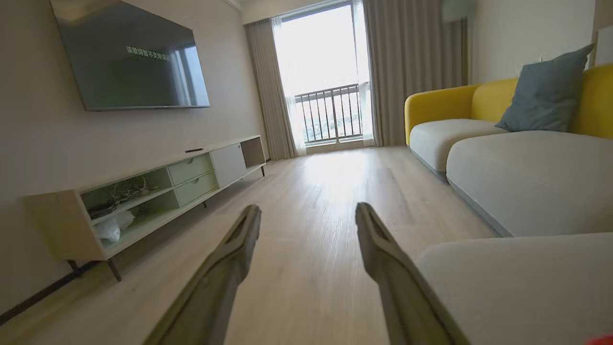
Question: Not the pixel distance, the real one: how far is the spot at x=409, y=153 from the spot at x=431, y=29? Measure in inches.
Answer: 63.4 inches

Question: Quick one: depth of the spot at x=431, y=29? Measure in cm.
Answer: 285.1 centimeters

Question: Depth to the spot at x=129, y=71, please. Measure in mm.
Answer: 1508 millimeters

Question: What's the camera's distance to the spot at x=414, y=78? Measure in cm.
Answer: 305.8 centimeters

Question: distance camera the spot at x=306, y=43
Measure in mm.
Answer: 3324 millimeters

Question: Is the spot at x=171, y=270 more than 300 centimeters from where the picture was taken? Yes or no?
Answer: No

